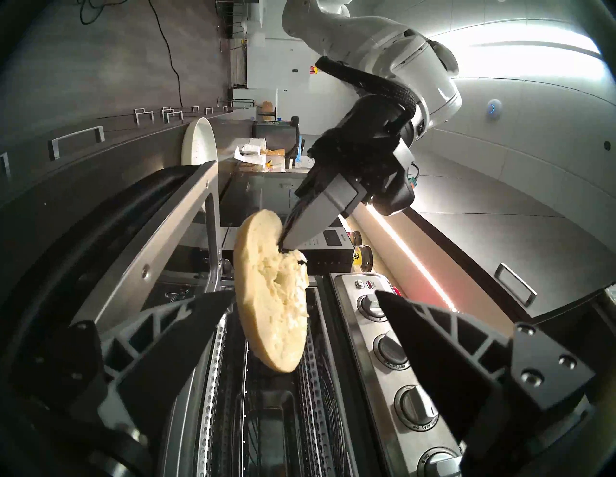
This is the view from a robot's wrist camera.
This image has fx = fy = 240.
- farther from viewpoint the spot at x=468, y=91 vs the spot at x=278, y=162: the spot at x=468, y=91
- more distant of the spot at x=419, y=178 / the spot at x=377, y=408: the spot at x=419, y=178
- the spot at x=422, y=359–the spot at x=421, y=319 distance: 1.4 cm
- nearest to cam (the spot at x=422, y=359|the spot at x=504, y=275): the spot at x=422, y=359
